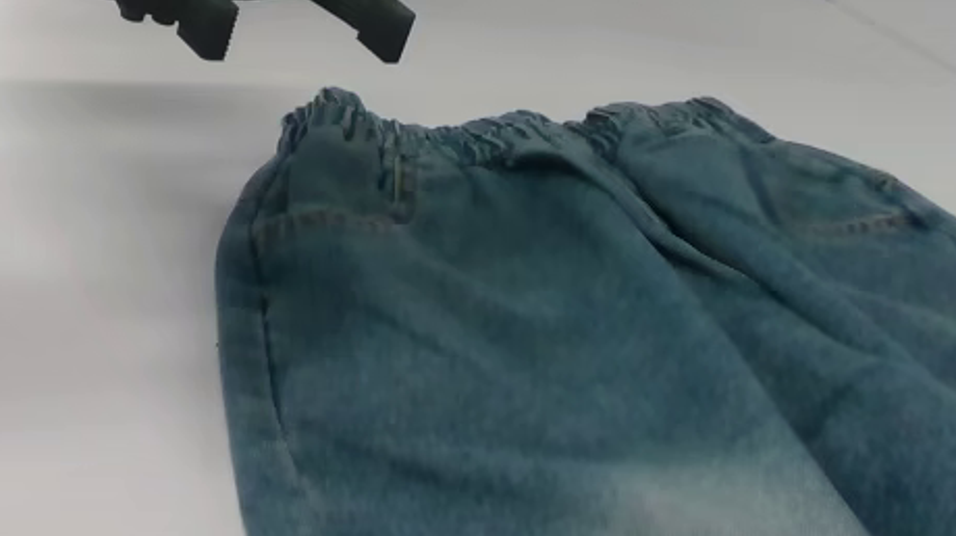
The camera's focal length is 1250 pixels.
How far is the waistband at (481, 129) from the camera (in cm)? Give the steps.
True size ≈ 23.9 cm
Edge pixels: (284, 125), (772, 136)
Apparent size = √((772 - 284)² + (136 - 125)²) = 488 px
Distance from the camera = focal length · true size / apparent size = 1250 · 23.9 / 488 = 61.2 cm
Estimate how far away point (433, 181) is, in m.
0.551
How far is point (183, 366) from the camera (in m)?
0.433
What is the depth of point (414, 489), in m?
0.378
